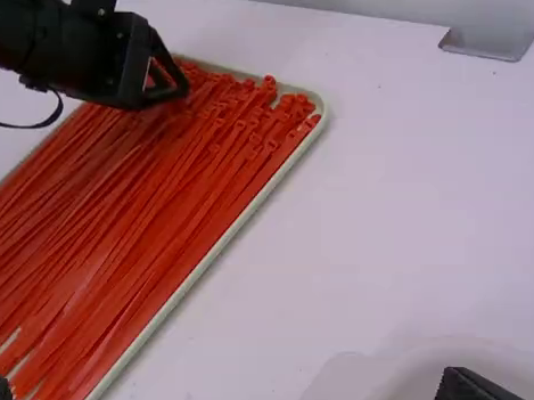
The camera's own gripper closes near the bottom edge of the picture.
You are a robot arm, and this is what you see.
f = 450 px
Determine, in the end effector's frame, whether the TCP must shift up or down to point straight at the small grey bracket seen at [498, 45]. Up
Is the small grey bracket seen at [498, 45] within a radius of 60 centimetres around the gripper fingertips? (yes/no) Yes
